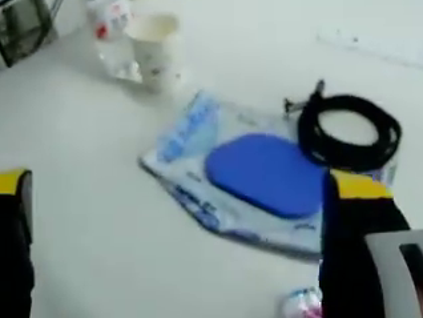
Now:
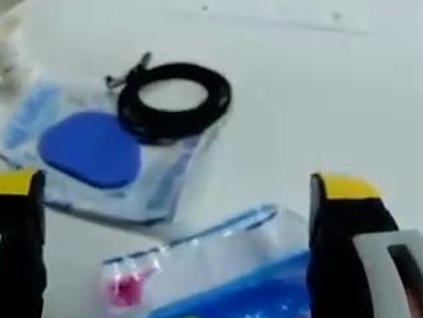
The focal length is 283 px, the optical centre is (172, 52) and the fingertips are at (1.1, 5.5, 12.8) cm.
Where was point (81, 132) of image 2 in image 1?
[257, 155]
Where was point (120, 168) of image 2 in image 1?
[305, 198]
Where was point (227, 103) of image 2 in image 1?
[396, 144]
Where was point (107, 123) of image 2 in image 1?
[285, 149]
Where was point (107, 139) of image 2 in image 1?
[287, 166]
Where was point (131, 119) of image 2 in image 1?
[309, 147]
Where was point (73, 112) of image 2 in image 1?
[245, 133]
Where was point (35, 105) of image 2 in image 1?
[196, 119]
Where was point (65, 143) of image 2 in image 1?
[239, 165]
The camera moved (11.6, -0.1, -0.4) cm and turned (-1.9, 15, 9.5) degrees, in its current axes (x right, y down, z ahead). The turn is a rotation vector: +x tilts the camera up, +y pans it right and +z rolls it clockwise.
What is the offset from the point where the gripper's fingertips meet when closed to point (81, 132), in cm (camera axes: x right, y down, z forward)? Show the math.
Same point in image 1: (257, 155)
Lens distortion: too large to triangulate
Depth ≈ 25.3 cm
Right of the camera ≈ -8.7 cm
Down from the camera ≈ 7.6 cm
From the fingertips = (right, down, depth) - fingertips = (-8.7, 7.6, 25.3) - (1.1, 5.5, 12.8) = (-9.8, 2.1, 12.5) cm
If I closed now, would that point be between the fingertips? no
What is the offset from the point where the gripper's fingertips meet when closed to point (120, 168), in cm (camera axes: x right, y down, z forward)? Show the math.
Same point in image 1: (305, 198)
Lens distortion: too large to triangulate
Depth ≈ 21.4 cm
Right of the camera ≈ -4.3 cm
Down from the camera ≈ 9.4 cm
From the fingertips = (right, down, depth) - fingertips = (-4.3, 9.4, 21.4) - (1.1, 5.5, 12.8) = (-5.4, 3.9, 8.6) cm
If I closed now, would that point be between the fingertips? no
